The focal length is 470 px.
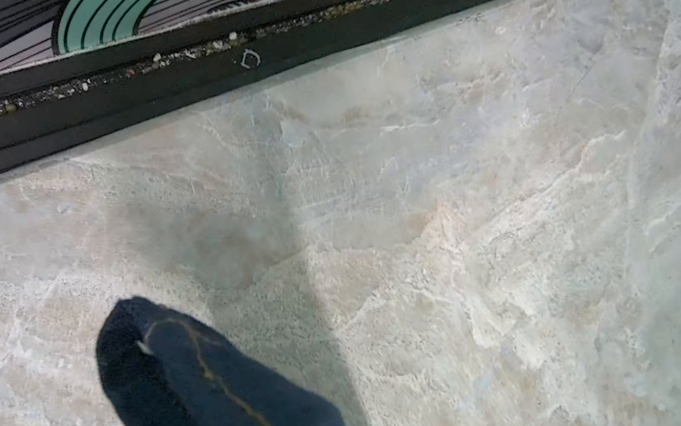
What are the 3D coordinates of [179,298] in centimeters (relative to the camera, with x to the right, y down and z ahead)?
(-8.0, 4.0, 22.3)

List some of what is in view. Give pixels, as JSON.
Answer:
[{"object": "denim", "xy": [220, 416]}]

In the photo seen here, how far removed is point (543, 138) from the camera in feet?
1.243

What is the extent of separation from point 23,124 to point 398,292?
0.230m

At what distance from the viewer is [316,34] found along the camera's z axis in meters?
0.337

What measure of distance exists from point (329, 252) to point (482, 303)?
0.408ft

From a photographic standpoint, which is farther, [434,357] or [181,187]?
[434,357]

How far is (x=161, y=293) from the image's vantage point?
21.8 cm

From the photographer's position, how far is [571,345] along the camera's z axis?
1.254 ft

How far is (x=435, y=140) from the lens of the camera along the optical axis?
321mm

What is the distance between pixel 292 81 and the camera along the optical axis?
0.873ft

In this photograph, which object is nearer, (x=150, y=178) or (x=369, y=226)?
(x=150, y=178)

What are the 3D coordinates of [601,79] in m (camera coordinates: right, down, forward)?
(0.200, -0.097, 0.421)

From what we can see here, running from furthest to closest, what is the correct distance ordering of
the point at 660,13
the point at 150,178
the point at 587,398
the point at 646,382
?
the point at 660,13 → the point at 646,382 → the point at 587,398 → the point at 150,178

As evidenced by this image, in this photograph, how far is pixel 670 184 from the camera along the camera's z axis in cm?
46.6

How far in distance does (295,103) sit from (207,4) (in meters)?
0.079

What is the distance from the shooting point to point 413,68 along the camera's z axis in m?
0.315

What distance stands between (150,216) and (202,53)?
4.84 inches
